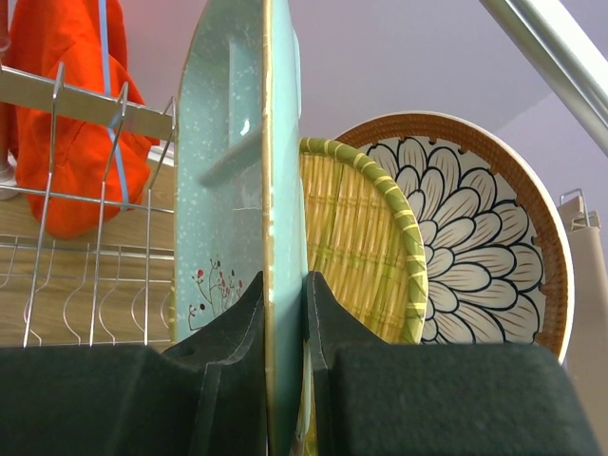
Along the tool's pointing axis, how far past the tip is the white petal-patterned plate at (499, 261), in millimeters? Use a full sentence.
Along the gripper's pointing direction, the white petal-patterned plate at (499, 261) lies ahead of the fingertips by 29 mm.
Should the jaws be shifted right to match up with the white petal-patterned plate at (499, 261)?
yes
